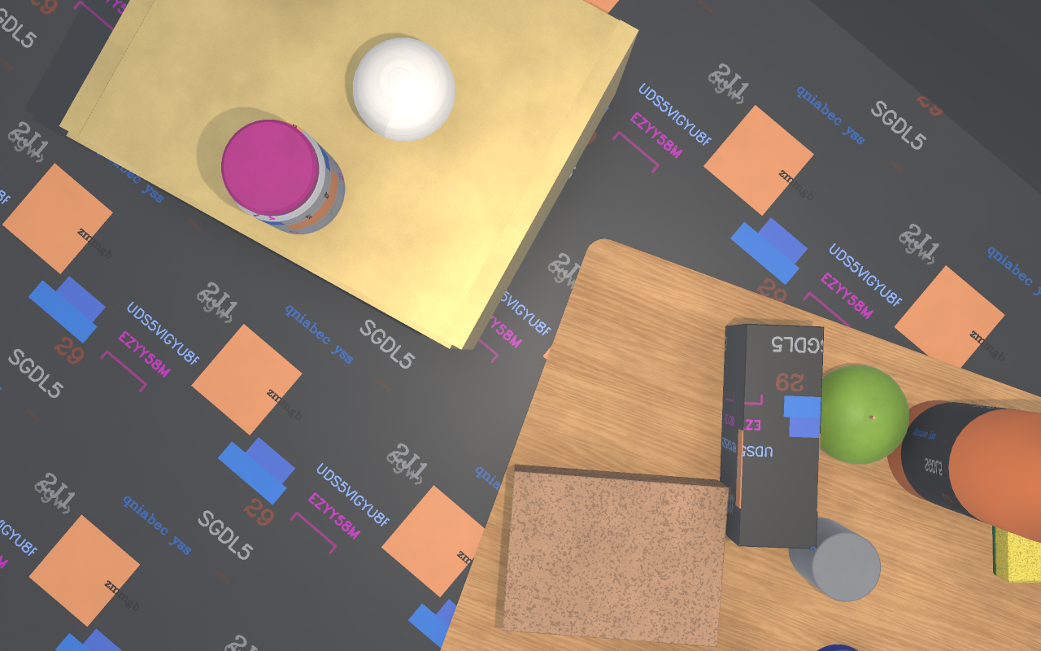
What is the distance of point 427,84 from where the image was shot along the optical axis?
797 millimetres

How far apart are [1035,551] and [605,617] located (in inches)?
14.44

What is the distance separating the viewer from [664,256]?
1.075 metres

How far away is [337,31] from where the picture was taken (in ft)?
2.828

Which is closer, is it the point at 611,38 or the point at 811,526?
the point at 611,38

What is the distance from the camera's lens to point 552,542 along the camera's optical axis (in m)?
1.005

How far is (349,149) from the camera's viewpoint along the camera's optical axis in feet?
2.823

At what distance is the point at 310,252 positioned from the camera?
85.9 centimetres

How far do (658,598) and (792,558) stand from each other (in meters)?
0.132

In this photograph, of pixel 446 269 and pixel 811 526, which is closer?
pixel 446 269

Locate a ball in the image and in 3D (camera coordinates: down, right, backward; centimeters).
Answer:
(403, 89), at (-15.2, -7.5, -79.3)

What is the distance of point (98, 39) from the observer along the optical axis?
3.540 ft

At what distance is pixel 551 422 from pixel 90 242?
433mm

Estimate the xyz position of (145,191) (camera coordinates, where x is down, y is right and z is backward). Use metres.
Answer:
(-0.117, -0.328, -1.076)

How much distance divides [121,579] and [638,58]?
0.640 metres

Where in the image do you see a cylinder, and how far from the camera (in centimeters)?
(838,562), 98.0 centimeters

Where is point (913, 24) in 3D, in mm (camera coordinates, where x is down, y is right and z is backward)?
(-287, 374, -1172)

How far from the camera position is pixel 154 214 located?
107.6 cm

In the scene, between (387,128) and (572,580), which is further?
(572,580)
